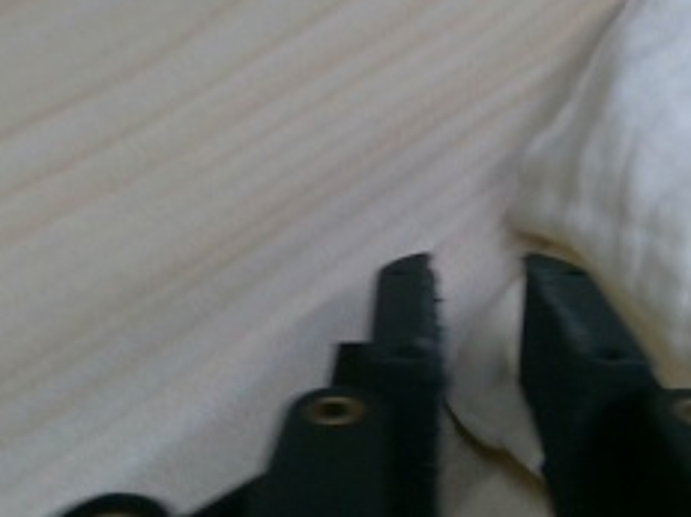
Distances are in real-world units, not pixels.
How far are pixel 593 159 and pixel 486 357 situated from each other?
0.121ft

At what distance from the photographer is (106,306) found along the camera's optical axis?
0.402ft

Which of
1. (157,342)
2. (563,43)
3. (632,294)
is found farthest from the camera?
(563,43)

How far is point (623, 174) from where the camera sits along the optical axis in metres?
0.097

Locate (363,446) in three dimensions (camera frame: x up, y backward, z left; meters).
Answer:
(-0.019, -0.064, -0.002)

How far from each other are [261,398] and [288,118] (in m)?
0.061

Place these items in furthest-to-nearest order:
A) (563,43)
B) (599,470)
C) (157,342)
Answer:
(563,43) → (157,342) → (599,470)

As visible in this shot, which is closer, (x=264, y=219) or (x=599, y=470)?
(x=599, y=470)

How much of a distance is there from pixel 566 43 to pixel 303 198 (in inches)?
2.88

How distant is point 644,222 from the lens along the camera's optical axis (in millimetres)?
94

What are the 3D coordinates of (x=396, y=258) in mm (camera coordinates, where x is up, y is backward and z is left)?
(0, -117, -9)

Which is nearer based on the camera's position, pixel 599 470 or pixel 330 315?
pixel 599 470

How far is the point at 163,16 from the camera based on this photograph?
157 mm

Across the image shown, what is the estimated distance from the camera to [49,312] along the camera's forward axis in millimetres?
123

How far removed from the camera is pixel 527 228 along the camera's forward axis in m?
0.117

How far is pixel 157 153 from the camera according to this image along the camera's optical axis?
0.453ft

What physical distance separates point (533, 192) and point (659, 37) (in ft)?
0.119

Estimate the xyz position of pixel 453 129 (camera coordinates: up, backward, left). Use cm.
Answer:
(2.7, -13.7, -2.3)

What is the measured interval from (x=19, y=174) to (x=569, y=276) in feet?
0.359

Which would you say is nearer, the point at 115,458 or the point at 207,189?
the point at 115,458

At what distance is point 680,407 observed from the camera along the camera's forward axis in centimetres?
6.5

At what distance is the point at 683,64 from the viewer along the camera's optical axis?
0.111 metres

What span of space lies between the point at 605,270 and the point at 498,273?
2.3 centimetres
